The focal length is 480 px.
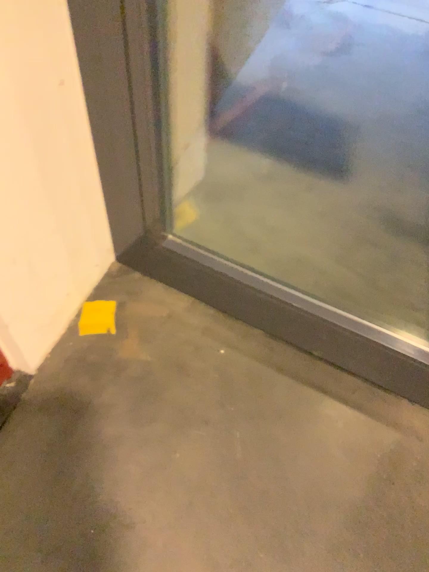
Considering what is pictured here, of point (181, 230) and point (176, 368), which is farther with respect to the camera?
point (181, 230)

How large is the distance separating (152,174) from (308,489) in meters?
0.90

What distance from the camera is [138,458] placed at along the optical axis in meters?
1.25

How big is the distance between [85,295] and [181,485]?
65 centimetres

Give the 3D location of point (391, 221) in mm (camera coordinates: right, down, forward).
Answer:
(682, -226, 1851)

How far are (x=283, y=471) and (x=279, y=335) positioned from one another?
0.40 m

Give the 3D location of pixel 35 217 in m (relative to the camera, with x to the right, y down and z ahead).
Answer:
(-0.42, -0.15, 1.15)

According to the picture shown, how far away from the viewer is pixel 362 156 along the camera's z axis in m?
2.09

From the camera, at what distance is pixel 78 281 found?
1464 mm

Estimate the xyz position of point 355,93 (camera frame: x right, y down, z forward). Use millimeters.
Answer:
(703, -924, 2389)

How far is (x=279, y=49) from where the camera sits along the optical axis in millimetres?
2576

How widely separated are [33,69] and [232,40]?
1.57m

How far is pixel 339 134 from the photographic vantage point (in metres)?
2.18

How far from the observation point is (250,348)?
1.47m

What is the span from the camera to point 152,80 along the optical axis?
3.44 feet

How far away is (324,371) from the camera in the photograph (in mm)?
1429

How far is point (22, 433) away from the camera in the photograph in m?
1.28

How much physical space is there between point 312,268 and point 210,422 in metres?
0.67

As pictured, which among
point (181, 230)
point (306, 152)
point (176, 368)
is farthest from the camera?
point (306, 152)

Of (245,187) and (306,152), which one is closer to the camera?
(245,187)

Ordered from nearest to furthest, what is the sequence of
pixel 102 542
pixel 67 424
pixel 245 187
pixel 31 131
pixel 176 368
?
pixel 31 131 < pixel 102 542 < pixel 67 424 < pixel 176 368 < pixel 245 187

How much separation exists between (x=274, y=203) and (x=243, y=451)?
987mm

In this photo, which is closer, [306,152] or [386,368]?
[386,368]
